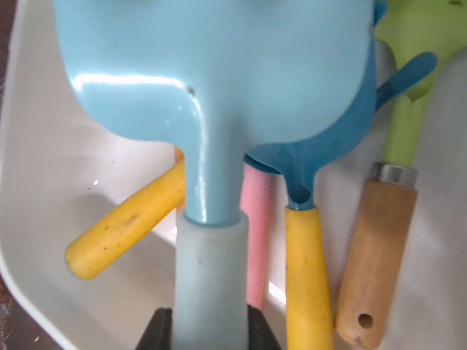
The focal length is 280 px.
**Question:** If the image were rotated 90 degrees counterclockwise, would the yellow handle at (x=309, y=318) be below or above the wooden handle at (x=386, y=208)?
**Answer:** Below

**Question:** Viewing this image upside down (turned, not mirrored), which side of the yellow handle at (x=309, y=318) is the wooden handle at (x=386, y=208) on, left or right?
**Answer:** Left

